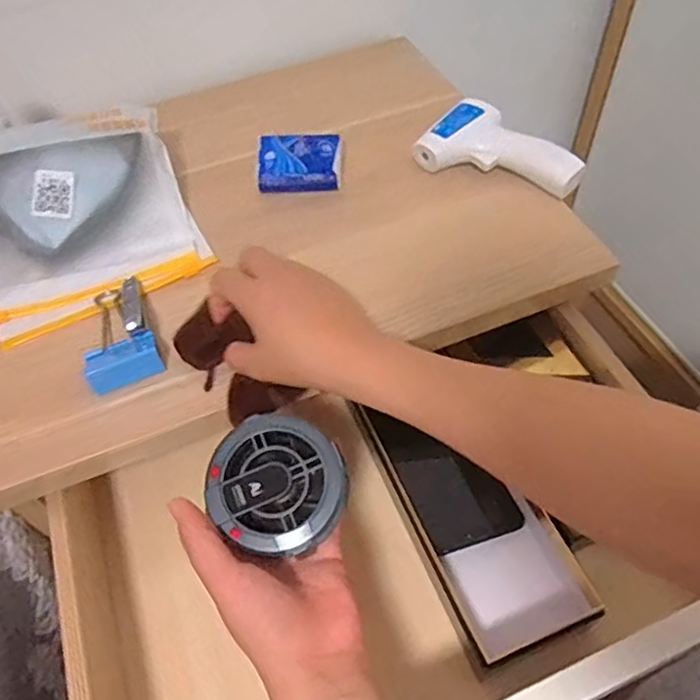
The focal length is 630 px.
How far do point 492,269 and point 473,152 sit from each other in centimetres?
11.4

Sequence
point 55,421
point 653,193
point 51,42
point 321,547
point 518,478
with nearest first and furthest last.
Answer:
point 518,478
point 321,547
point 55,421
point 51,42
point 653,193

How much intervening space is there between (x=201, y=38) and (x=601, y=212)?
61.5 cm

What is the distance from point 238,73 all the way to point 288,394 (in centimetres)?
44.7

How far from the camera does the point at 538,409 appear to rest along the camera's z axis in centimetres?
31.4

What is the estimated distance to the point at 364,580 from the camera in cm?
46.9

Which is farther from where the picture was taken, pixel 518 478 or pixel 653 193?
pixel 653 193

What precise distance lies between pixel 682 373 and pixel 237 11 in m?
0.79

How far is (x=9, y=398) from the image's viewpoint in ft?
1.45

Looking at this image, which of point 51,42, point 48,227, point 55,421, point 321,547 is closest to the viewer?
point 321,547

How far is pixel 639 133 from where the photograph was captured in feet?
2.70

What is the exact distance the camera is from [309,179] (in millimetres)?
547

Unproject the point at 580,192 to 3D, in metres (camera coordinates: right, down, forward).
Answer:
(0.349, -0.239, 0.949)

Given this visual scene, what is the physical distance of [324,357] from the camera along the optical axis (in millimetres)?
375

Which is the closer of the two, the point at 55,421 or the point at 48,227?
the point at 55,421

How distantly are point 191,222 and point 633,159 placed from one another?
630 mm

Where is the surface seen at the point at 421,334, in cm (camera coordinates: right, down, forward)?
(5.5, -1.2, 47.7)

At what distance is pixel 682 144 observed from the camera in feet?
2.56

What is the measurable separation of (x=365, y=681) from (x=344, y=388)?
156 mm

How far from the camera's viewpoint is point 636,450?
0.29m

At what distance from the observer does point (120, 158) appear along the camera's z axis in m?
0.52

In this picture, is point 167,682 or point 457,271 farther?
point 457,271

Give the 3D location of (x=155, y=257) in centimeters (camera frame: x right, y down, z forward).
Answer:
(-16.0, -7.6, 51.8)
